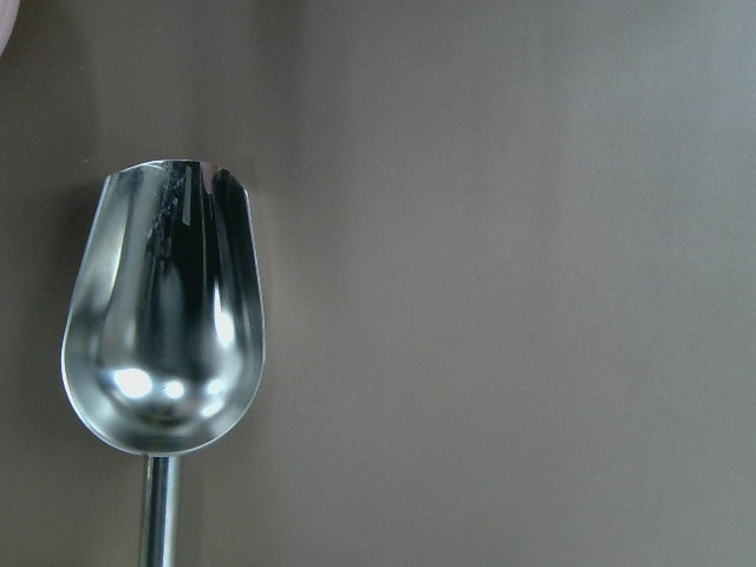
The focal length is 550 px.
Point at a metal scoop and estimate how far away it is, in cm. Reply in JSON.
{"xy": [167, 320], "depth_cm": 27.4}
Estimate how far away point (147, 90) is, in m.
0.282
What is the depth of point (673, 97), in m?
0.305
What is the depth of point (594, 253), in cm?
31.7
